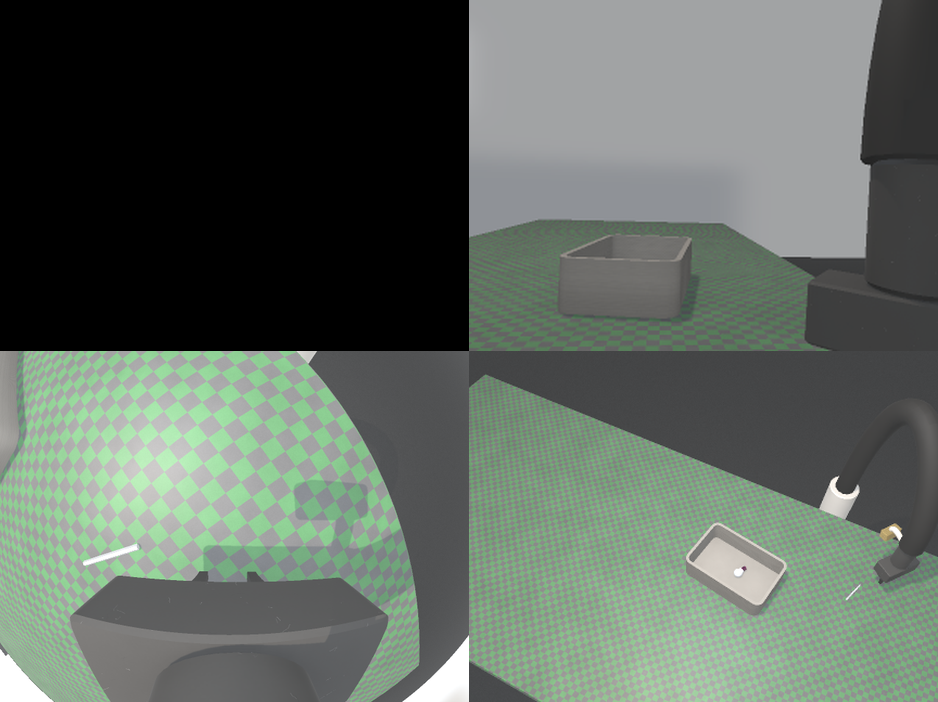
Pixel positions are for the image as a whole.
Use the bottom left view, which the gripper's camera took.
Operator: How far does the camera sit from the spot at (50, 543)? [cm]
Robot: 14.1 centimeters.
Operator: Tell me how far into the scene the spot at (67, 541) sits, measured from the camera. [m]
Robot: 0.140 meters.
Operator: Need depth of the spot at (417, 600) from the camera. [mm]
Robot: 1050 millimeters.
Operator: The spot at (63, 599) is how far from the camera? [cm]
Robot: 15.3 centimeters.
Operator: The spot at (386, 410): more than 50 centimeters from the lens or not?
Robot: Yep.
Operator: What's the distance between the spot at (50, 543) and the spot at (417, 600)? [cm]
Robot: 196.0 centimeters.
